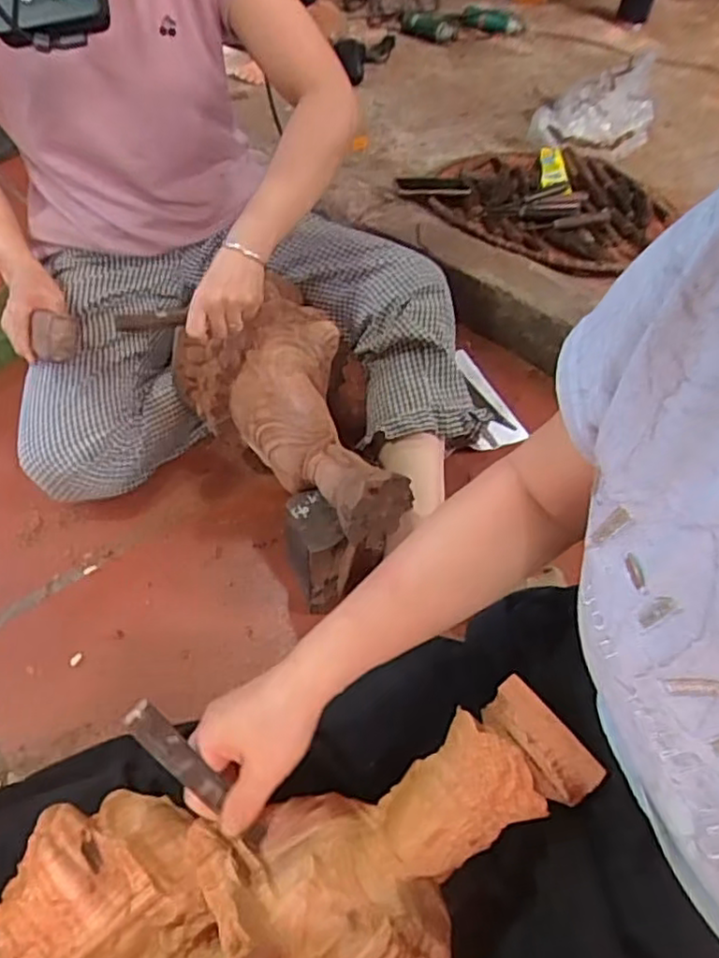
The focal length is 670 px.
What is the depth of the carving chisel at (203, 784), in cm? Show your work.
Endpoints: (131, 709), (262, 840)
True size ≈ 12.2 cm
Size in pixels = √((262 - 131)² + (840 - 709)²) = 185 px
Depth = focal length × true size / size in pixels = 670 × 12.2 / 185 = 44.2 cm
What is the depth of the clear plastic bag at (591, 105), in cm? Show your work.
Endpoints: (528, 138), (651, 78)
True size ≈ 32.3 cm
Size in pixels = √((651 - 528)² + (138 - 78)²) = 137 px
Depth = focal length × true size / size in pixels = 670 × 32.3 / 137 = 158.0 cm
